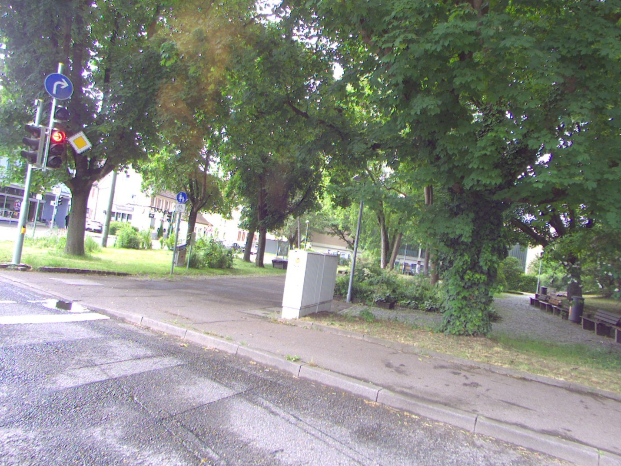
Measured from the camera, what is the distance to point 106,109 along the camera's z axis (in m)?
14.5

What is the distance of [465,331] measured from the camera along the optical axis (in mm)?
8274

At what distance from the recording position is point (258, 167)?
70.6 feet

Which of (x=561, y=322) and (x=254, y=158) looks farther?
(x=254, y=158)

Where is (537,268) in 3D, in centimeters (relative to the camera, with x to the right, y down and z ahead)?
(3360, 503, 6211)

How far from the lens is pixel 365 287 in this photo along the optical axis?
14.6m

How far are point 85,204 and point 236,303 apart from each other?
29.2 feet

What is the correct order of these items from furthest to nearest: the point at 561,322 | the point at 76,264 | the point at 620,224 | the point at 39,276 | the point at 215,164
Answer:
the point at 215,164 > the point at 561,322 > the point at 76,264 > the point at 39,276 > the point at 620,224

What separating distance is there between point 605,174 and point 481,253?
2658 millimetres

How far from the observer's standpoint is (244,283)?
16424 millimetres

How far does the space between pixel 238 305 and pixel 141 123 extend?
25.9ft

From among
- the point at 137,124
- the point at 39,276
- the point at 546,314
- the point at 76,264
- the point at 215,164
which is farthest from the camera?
the point at 215,164

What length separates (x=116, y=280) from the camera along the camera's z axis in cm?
1204

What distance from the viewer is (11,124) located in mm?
13881

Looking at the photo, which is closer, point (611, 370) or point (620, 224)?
point (620, 224)

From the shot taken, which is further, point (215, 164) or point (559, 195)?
point (215, 164)

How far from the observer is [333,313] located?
388 inches

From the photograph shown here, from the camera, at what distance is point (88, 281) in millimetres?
10772

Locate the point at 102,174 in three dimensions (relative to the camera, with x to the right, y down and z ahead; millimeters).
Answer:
(-7331, -1980, 15519)

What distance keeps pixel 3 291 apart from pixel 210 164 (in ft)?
90.6

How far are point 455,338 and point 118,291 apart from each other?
290 inches

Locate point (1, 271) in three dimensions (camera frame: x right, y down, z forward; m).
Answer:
(-7.13, 0.87, 10.20)

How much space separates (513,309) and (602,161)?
16.0 m
